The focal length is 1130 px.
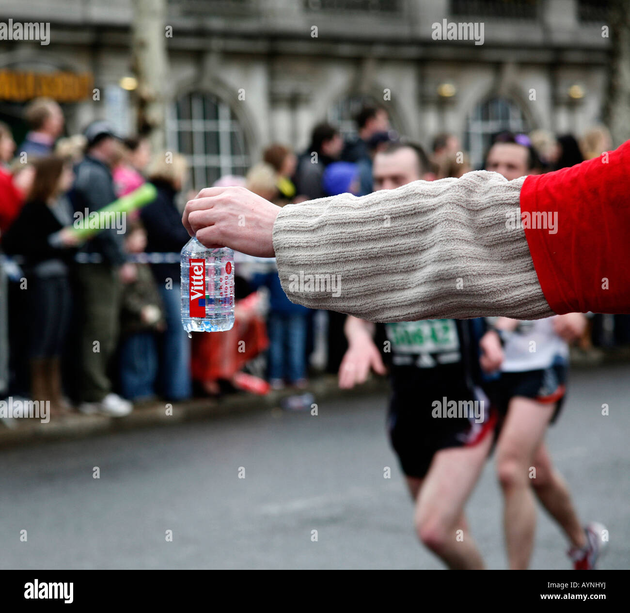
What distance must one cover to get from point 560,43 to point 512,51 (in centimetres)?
156

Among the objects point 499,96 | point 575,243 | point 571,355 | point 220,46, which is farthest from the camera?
point 499,96

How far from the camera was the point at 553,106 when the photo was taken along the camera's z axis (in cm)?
3150

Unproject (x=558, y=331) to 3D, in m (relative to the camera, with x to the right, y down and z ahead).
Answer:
(1.18, 0.12, 5.48)

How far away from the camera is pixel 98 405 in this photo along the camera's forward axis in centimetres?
966

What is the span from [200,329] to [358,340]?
2.16m

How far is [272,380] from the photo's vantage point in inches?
446

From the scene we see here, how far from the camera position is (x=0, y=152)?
9867mm

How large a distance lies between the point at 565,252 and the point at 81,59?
22.7 m

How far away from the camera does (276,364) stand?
11.3m

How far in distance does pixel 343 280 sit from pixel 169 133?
78.2ft

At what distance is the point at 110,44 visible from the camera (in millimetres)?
23688

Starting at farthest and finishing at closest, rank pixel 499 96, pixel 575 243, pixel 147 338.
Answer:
pixel 499 96 > pixel 147 338 > pixel 575 243

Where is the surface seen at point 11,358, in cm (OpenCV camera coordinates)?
(-257, 44, 962)

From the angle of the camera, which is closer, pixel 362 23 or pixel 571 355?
pixel 571 355

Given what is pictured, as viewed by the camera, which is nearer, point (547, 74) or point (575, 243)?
point (575, 243)

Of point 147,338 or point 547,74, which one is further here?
point 547,74

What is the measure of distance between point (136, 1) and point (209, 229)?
1416cm

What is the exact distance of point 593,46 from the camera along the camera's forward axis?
105ft

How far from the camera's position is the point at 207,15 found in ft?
83.2

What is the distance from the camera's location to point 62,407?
9484mm

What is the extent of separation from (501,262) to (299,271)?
1.26ft

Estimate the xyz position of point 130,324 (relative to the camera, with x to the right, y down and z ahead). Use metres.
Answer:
(-1.60, 0.16, 9.84)
